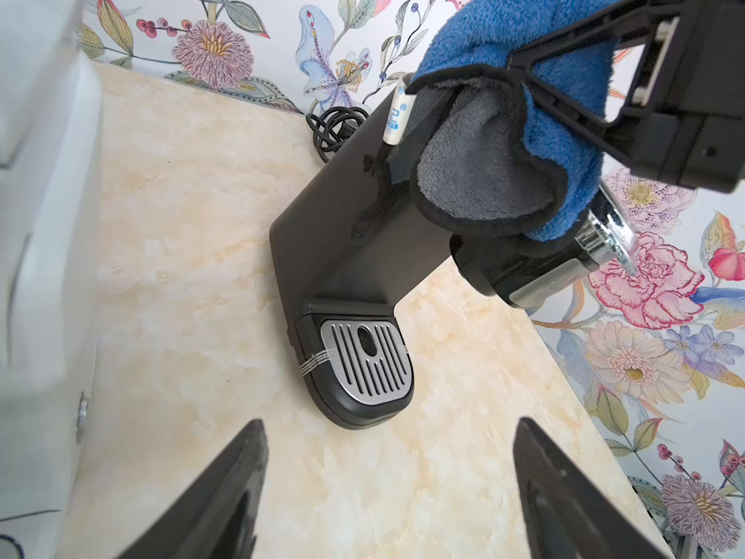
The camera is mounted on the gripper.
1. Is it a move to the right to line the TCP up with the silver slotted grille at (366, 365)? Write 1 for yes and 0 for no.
0
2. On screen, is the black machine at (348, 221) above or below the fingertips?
Above
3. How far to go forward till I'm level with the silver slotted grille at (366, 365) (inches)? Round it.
6 inches
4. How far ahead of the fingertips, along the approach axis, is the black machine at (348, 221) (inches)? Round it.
7 inches
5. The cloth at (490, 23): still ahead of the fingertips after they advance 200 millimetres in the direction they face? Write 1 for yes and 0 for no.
0
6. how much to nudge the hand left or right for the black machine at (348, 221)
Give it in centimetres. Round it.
Left by 3 centimetres
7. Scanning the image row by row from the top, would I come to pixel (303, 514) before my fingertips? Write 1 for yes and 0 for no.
0
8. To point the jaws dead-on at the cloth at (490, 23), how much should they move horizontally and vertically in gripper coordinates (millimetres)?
Right by 46 millimetres and up by 102 millimetres
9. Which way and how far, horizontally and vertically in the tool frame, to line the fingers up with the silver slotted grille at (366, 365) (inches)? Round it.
Left by 1 inch, down by 5 inches
